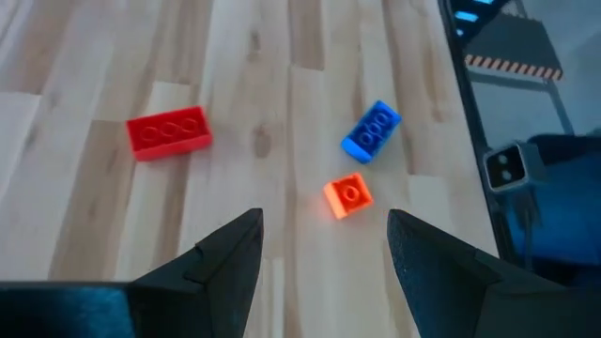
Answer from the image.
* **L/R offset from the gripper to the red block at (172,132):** left by 124 mm
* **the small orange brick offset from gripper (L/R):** right by 31 mm
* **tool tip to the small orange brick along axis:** 161 mm
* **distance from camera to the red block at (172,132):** 263 mm
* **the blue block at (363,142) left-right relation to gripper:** right
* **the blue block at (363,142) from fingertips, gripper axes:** right by 50 mm, down by 21 mm, forward by 199 mm
